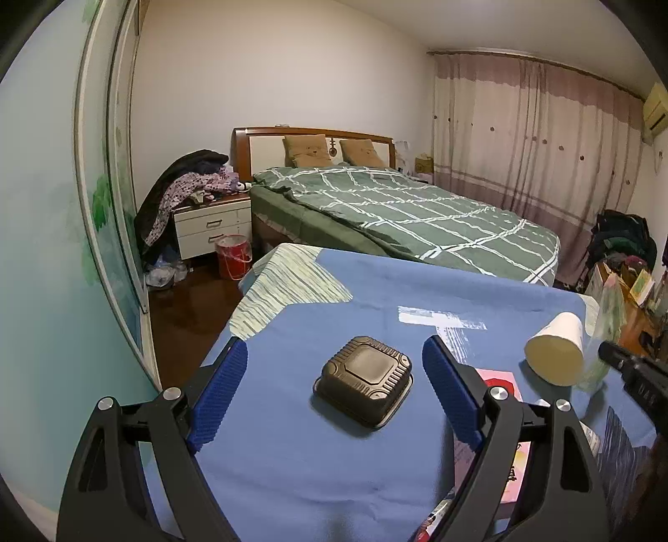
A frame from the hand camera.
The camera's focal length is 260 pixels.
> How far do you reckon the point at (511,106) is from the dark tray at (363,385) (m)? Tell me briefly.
About 3.38 metres, straight-line.
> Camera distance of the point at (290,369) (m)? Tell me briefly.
About 0.22 metres from the camera.
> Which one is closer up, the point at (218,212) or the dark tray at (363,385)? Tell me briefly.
the dark tray at (363,385)
